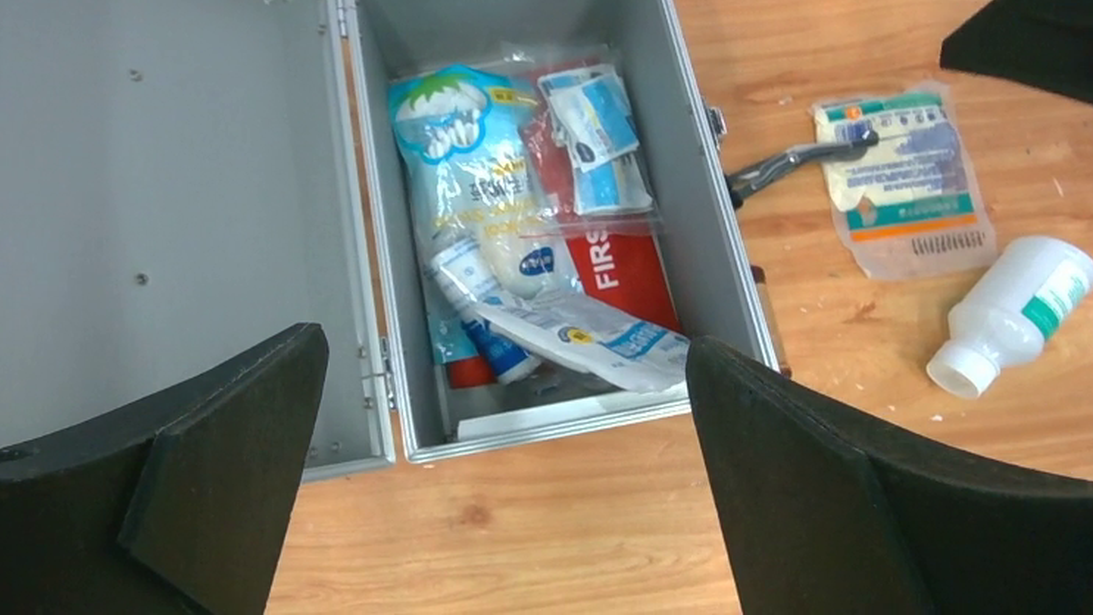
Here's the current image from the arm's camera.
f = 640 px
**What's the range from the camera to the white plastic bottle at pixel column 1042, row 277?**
Close to 347 mm.

